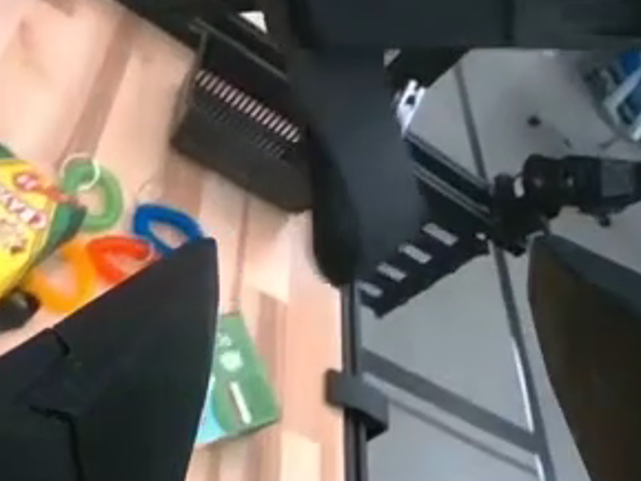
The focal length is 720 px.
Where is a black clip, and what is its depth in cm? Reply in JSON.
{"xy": [353, 395], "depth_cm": 52.6}
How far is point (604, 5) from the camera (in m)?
0.129
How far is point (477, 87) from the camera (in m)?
3.720
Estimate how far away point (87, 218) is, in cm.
47.1
